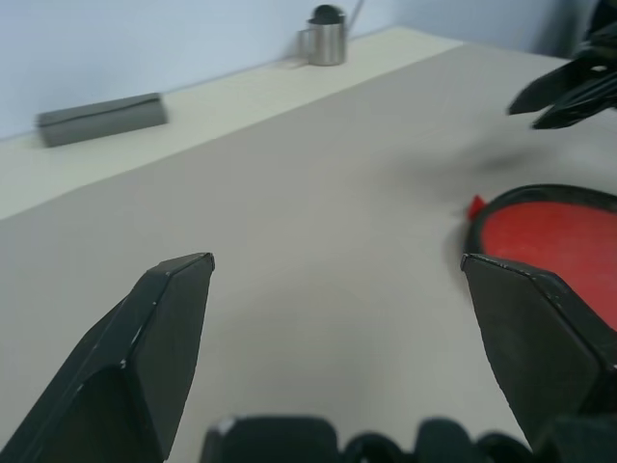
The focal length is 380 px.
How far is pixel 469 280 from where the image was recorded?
0.337ft

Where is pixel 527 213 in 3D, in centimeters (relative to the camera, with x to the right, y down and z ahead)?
(19.4, -1.8, 33.4)

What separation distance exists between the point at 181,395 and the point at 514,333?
0.071m

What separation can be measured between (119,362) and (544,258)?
1.050 ft

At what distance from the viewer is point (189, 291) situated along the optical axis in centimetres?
8.3

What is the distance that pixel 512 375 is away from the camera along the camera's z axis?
80 millimetres

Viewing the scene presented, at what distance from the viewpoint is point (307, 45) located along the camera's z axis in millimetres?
759

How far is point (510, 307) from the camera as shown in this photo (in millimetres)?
81

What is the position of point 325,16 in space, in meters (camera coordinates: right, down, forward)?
(0.031, -0.425, 0.732)

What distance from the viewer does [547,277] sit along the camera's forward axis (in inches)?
2.95

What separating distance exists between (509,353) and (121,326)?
0.254 feet

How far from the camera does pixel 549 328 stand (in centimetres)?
6.9

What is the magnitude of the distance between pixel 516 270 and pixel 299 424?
5.5 centimetres

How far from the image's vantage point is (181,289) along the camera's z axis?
0.078m

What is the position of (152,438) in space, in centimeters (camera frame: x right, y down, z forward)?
(-2.7, 3.5, 6.5)

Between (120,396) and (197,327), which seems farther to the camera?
(197,327)

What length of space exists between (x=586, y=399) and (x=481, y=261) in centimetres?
4.0

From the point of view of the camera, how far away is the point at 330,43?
0.739 metres
